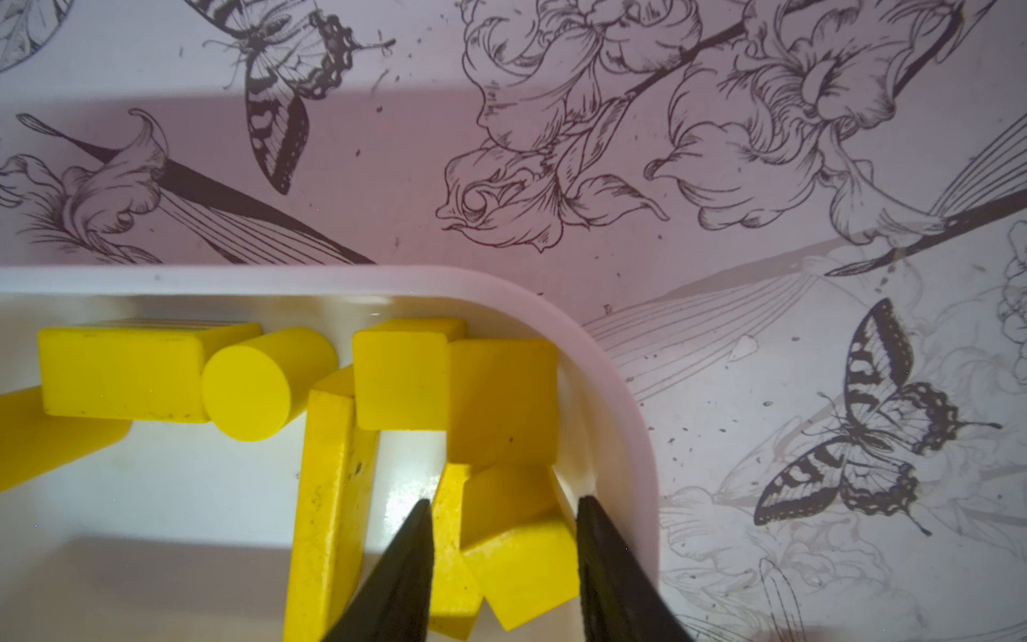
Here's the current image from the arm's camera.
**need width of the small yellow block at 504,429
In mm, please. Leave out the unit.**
28

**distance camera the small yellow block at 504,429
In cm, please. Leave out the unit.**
10

